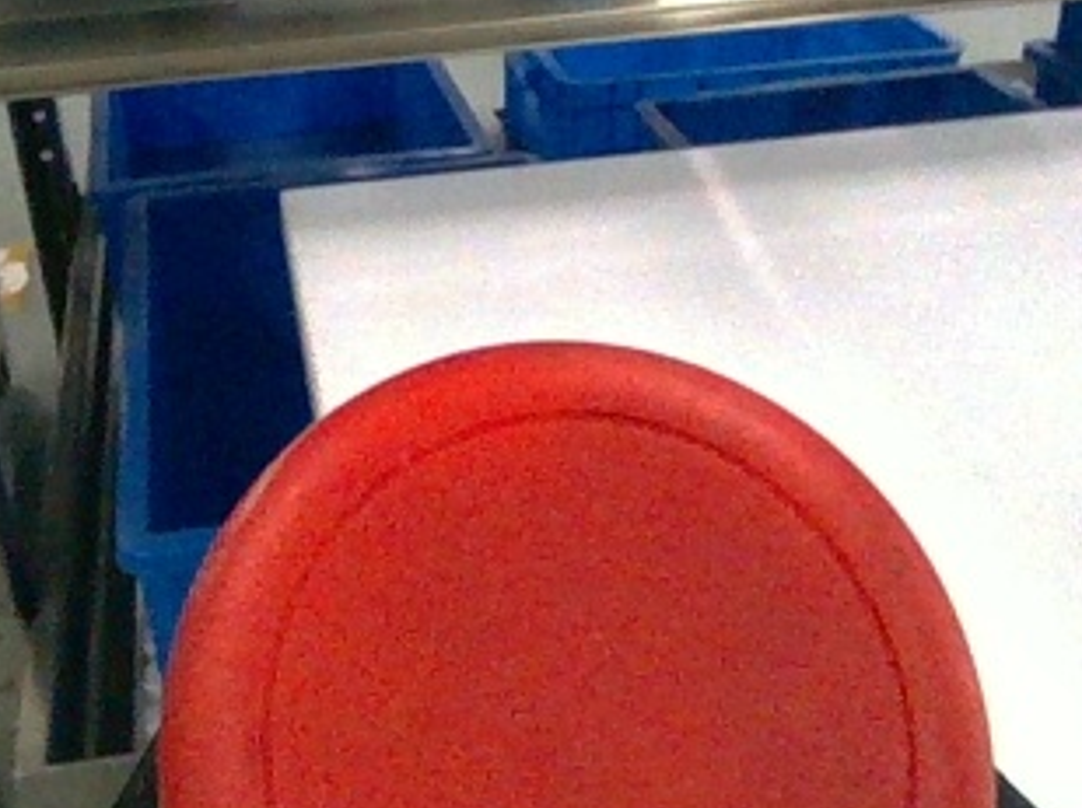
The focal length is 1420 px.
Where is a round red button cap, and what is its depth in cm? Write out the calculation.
Location: (579, 722)
Edge pixels: (166, 710), (982, 710)
Apparent span = 982 - 166 = 816 px
Real span ≈ 3.9 cm
Depth = focal length · real span / apparent span = 1420 · 3.9 / 816 = 6.8 cm
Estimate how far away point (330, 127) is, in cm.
155.4
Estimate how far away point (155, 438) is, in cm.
90.6
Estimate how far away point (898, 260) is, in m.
0.580
